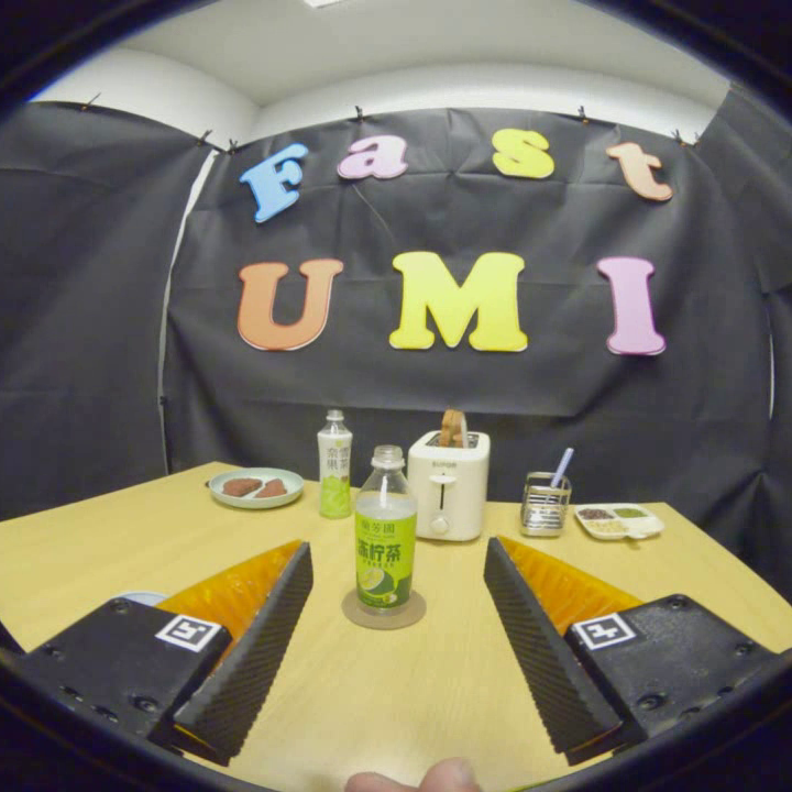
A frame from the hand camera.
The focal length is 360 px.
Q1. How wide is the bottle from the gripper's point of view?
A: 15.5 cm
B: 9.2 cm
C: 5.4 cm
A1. C

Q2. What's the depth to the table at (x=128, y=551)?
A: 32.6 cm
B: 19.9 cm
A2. A

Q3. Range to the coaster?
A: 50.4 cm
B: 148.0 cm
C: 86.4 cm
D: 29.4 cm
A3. D

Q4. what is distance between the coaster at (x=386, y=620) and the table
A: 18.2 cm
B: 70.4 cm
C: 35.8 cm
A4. C

